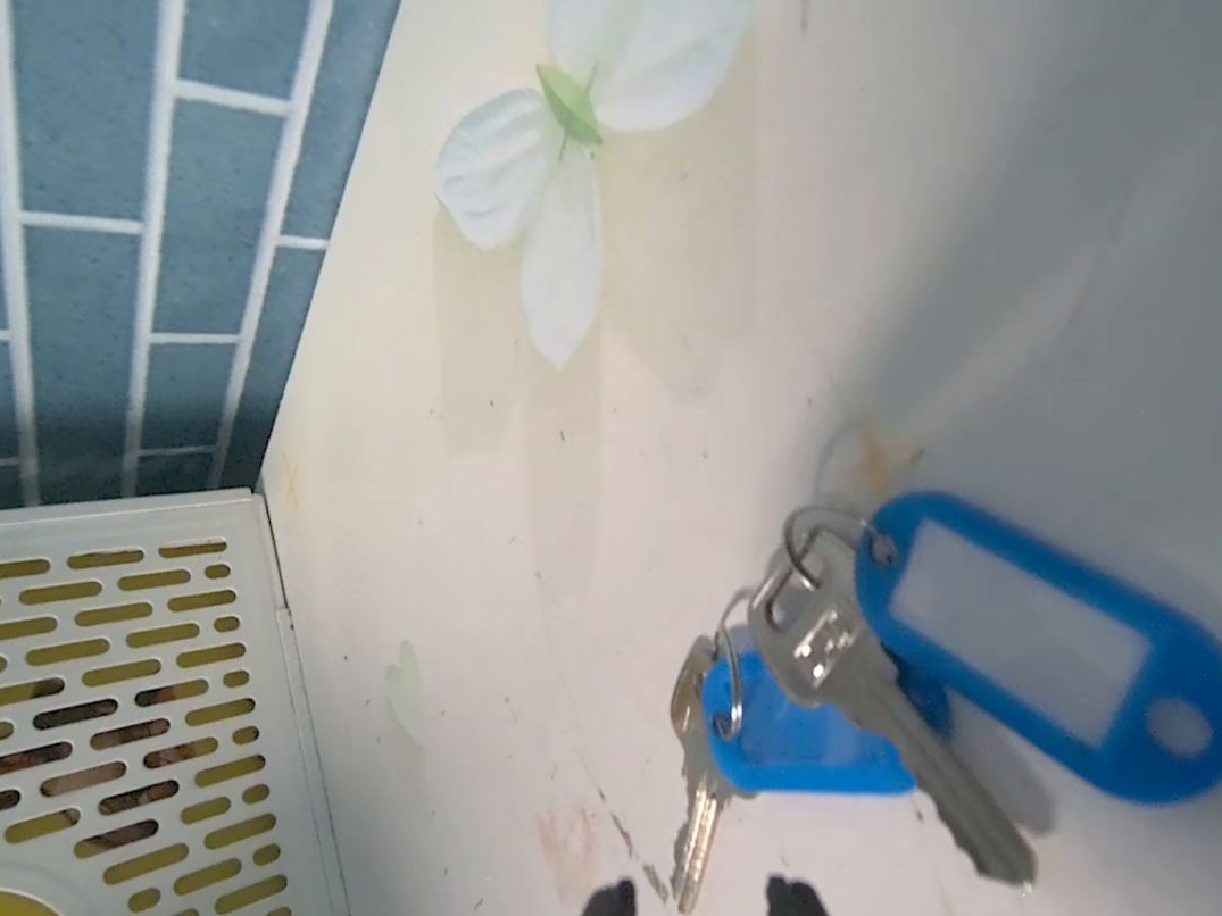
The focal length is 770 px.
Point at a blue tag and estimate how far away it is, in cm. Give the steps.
Location: (1106, 679)
Endpoints: (1009, 727), (1091, 567)
Apparent size = √((1091 - 1009)² + (727 - 567)²) = 180 px
Real size ≈ 2.2 cm
Depth = focal length × real size / apparent size = 770 × 2.2 / 180 = 9.4 cm
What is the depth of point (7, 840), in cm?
28.6
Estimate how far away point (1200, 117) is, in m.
0.08
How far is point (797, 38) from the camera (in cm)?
12.1
